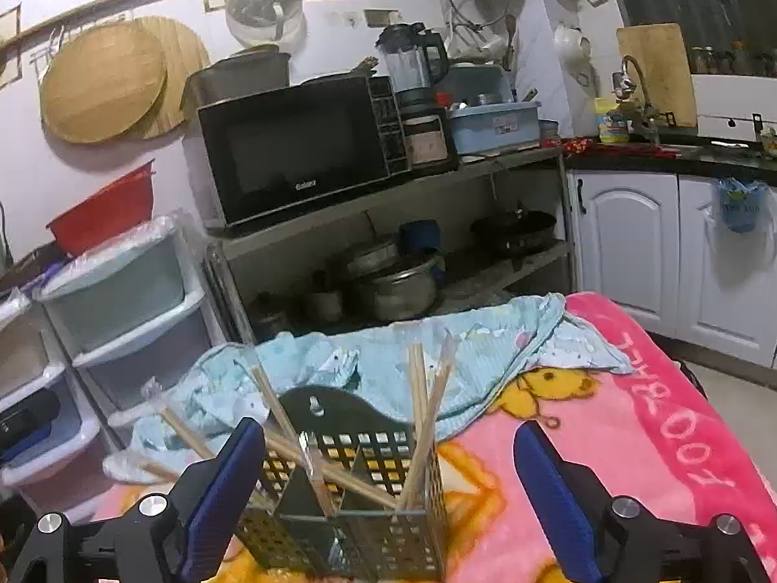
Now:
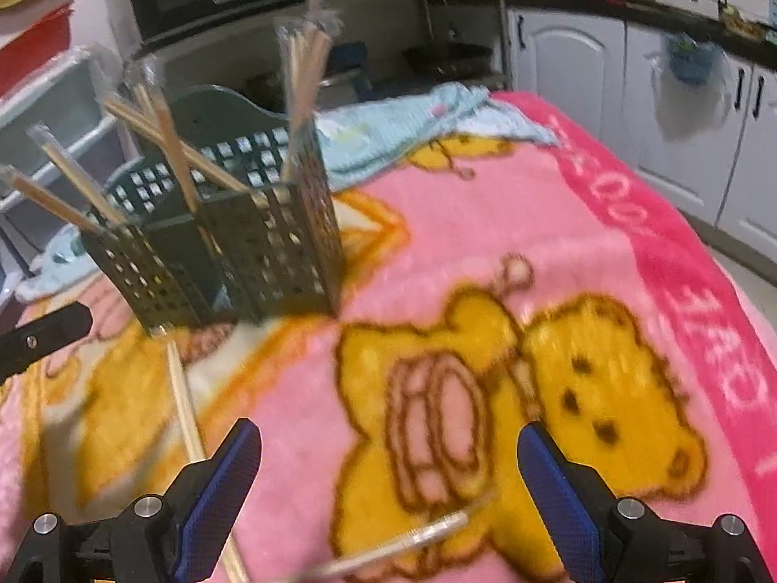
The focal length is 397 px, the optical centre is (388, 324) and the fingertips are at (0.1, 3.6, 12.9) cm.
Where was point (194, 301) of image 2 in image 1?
[313, 560]
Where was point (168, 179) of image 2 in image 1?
[294, 466]
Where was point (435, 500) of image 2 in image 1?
out of view
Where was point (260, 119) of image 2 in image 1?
[381, 421]
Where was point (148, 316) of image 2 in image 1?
[266, 560]
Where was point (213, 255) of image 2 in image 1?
[336, 535]
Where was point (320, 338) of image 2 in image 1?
out of view
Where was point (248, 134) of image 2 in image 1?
[369, 432]
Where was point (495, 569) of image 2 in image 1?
out of view
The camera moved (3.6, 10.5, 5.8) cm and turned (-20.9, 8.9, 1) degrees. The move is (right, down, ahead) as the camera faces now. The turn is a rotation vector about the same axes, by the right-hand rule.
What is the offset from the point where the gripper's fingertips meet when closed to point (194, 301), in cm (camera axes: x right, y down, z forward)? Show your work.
Same point in image 1: (313, 560)
Lens distortion: too large to triangulate
Estimated depth ≈ 26.6 cm
Right of the camera ≈ -14.3 cm
Down from the camera ≈ -1.7 cm
Offset = (right, down, depth) - fingertips = (-14.3, -1.7, 26.6) - (0.1, 3.6, 12.9) = (-14.4, -5.3, 13.7) cm
If I closed now, would that point be between the fingertips? no
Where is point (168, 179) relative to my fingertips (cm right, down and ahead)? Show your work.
Same point in image 1: (294, 466)
Lens distortion: too large to triangulate
Estimated depth ≈ 26.2 cm
Right of the camera ≈ -17.3 cm
Down from the camera ≈ -11.4 cm
Offset = (right, down, depth) - fingertips = (-17.3, -11.4, 26.2) - (0.1, 3.6, 12.9) = (-17.4, -15.0, 13.3) cm
If I closed now, would that point be between the fingertips? no
